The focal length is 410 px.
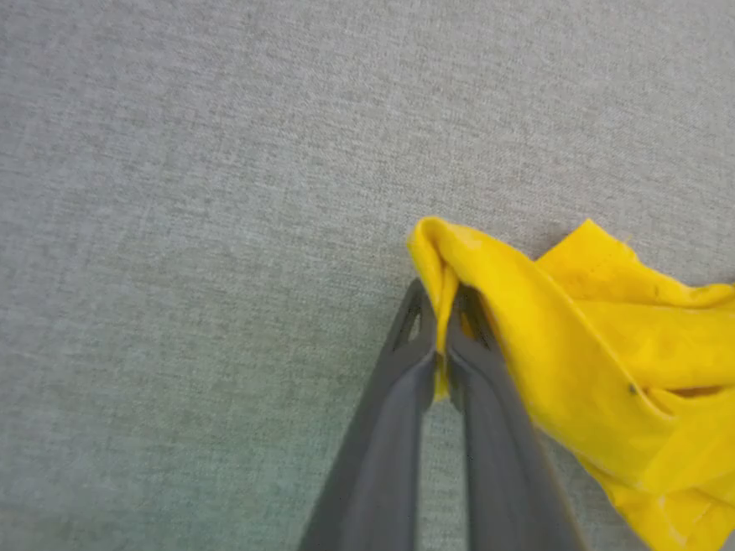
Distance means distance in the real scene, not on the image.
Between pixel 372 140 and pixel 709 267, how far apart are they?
132 millimetres

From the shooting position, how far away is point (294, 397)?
0.392 ft

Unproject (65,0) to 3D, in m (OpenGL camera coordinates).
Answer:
(-0.091, 0.083, -0.128)

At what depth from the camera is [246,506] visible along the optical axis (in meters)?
0.12

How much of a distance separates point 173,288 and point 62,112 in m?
0.06

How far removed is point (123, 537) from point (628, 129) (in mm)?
205

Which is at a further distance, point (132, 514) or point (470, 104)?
point (470, 104)

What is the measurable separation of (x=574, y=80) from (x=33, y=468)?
206mm

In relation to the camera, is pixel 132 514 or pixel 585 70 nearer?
pixel 132 514

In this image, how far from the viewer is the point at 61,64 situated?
0.12 m

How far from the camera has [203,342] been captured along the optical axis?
0.12 m

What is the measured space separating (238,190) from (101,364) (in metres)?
0.06

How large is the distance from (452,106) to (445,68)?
0.01 m

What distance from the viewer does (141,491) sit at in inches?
4.50

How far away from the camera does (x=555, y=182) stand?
0.14m

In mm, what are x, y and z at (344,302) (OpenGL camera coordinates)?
(-6, -8, -123)

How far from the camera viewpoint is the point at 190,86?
128 mm

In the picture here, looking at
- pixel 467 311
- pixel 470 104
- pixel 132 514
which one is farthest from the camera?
pixel 470 104

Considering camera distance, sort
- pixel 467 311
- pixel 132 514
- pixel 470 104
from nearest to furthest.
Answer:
pixel 467 311 → pixel 132 514 → pixel 470 104

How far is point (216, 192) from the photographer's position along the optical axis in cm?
12.4

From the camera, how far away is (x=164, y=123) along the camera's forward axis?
0.12 meters

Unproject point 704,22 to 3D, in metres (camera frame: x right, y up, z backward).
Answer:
(0.153, 0.117, -0.160)

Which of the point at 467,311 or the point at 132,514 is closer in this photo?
the point at 467,311
